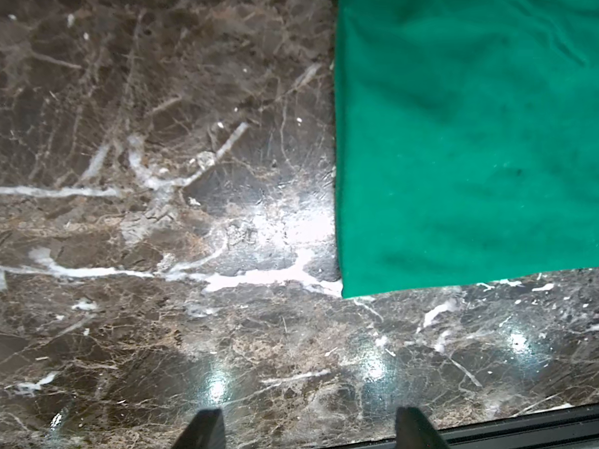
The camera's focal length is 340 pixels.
Input: The gripper needs to line up with the green cloth at [561, 91]; what side-to-side move does that take? Reply in plain English.
Output: In the left-right direction, the green cloth at [561, 91] is displaced from the claw by 120 mm right.
Input: Vertical offset of the green cloth at [561, 91] w.r.t. gripper axis, tool frame. Reply in plain English.
Output: To line the gripper up with the green cloth at [561, 91] in its own frame, it must move 74 mm up.
Input: Would moving the gripper 70 mm in its pointing direction leave it still before the green cloth at [561, 91]? Answer yes or no.
Output: Yes.
